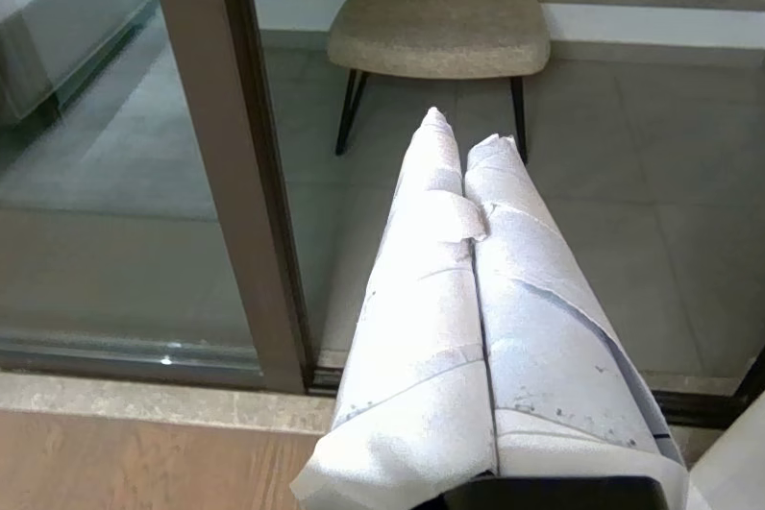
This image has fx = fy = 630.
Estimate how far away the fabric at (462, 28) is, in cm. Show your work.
Physical size ≈ 61.8 cm
Endpoints: (332, 25), (546, 31)
Apparent size = √((546 − 332)² + (31 − 25)²) = 214 px
Distance = focal length × physical size ÷ apparent size = 630 × 61.8 ÷ 214 = 181.9 cm
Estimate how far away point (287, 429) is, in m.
1.29
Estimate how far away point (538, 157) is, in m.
1.93
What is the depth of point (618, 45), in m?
2.38
